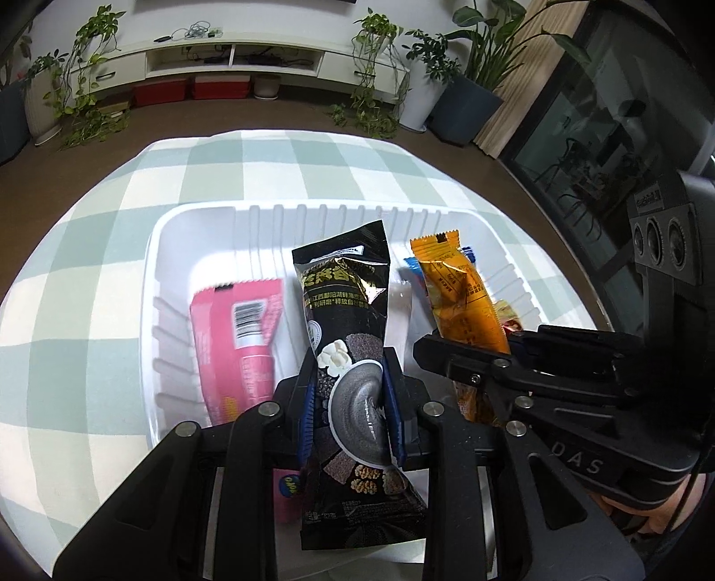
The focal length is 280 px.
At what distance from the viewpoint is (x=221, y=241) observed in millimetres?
164

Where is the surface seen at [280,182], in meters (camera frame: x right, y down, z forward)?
(-0.060, -0.090, 0.222)

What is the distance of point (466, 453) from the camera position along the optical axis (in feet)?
0.189

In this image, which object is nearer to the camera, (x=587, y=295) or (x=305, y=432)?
(x=305, y=432)

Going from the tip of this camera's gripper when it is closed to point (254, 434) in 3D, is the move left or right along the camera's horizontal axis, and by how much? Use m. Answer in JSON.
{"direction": "left", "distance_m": 0.026}

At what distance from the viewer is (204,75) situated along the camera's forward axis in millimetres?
1067

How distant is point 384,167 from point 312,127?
1.222 meters

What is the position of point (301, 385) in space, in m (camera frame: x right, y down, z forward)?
(-0.017, 0.034, 0.091)

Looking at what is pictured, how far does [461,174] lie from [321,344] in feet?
5.764

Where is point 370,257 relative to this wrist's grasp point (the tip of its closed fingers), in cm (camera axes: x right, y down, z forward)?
(1.0, -4.9, 0.3)

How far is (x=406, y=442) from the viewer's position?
6.9 cm

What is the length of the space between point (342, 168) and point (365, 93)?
58.85 inches

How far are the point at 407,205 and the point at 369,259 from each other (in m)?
0.100

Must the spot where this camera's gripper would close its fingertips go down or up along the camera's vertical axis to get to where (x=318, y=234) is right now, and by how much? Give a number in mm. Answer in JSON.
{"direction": "up", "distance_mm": 71}

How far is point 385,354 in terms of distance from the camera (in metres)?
0.107

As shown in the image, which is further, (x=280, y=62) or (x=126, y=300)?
(x=280, y=62)

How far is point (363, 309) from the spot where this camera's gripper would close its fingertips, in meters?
0.030

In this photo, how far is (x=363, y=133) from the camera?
4.553 ft

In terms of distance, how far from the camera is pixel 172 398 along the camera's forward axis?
0.097m

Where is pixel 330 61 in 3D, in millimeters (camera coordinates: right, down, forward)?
(-103, -1234, 1139)

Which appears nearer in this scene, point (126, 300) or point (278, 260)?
point (126, 300)

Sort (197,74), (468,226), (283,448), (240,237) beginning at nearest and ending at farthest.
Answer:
(283,448)
(240,237)
(468,226)
(197,74)

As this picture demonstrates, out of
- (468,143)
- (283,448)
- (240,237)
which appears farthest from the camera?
(468,143)

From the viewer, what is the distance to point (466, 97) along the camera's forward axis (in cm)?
140.4

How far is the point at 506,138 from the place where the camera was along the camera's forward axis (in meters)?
1.825

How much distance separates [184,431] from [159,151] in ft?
0.914

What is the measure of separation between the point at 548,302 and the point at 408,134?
1722 millimetres
